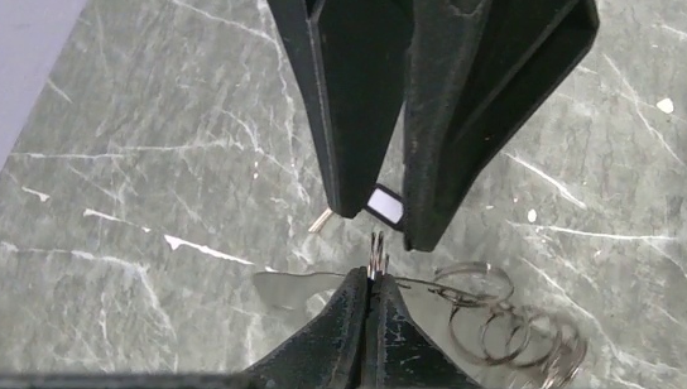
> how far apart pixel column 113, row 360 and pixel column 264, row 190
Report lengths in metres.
About 0.19 m.
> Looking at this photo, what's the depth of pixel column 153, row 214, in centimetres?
50 cm, roughly.
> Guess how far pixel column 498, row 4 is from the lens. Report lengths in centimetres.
Approximately 13 cm.
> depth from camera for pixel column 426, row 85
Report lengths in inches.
I'd estimate 5 in.
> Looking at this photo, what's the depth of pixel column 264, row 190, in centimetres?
That's 45 cm.
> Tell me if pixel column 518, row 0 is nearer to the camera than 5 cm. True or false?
false
